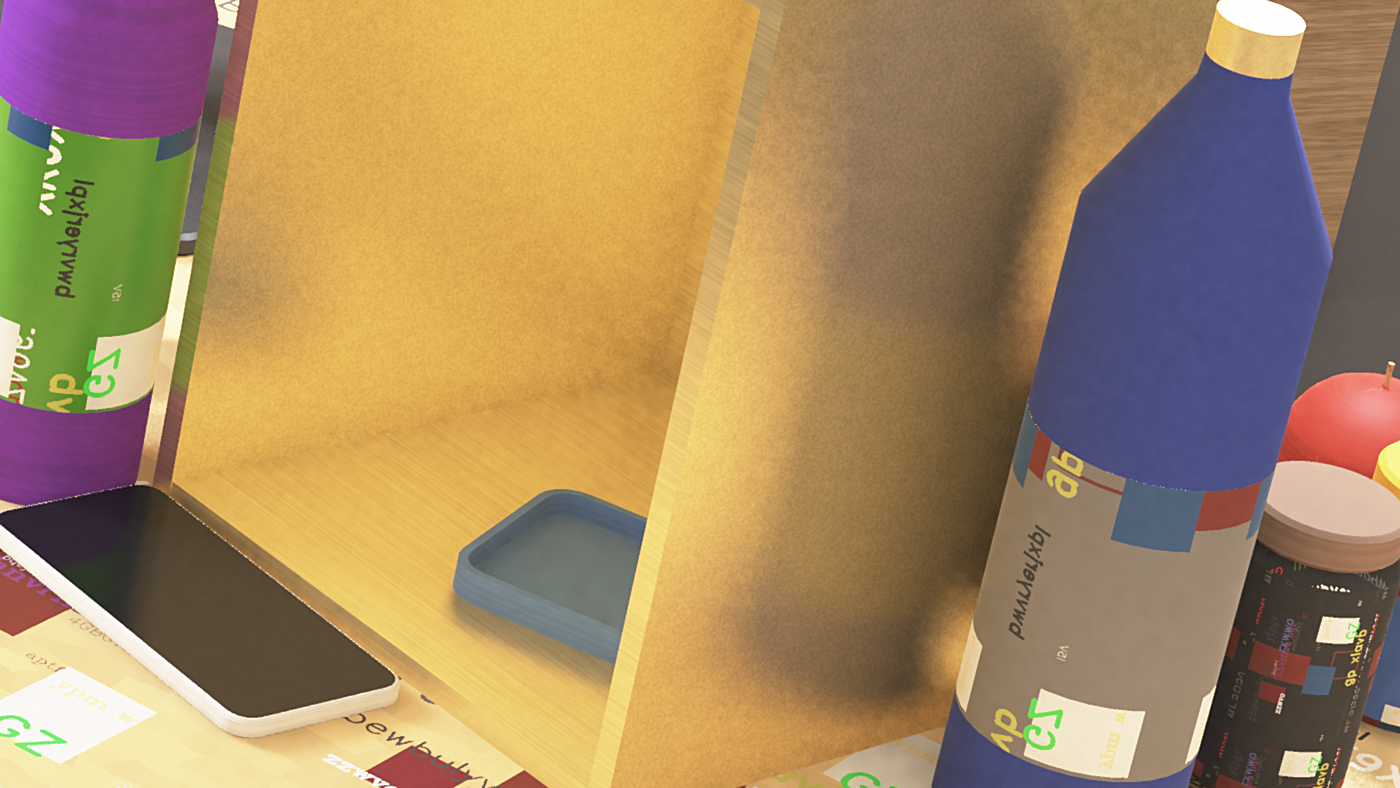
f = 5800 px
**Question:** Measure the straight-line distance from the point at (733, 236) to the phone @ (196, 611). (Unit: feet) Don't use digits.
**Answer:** One foot

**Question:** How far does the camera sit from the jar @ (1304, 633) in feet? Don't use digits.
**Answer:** Seven feet

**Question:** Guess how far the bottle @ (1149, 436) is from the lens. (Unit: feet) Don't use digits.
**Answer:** Six feet

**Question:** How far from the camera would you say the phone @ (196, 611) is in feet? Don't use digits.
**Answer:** Seven feet

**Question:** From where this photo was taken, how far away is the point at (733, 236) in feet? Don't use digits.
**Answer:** Six feet

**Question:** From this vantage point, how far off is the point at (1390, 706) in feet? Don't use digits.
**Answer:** Seven feet

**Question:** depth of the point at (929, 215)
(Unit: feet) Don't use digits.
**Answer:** Six feet

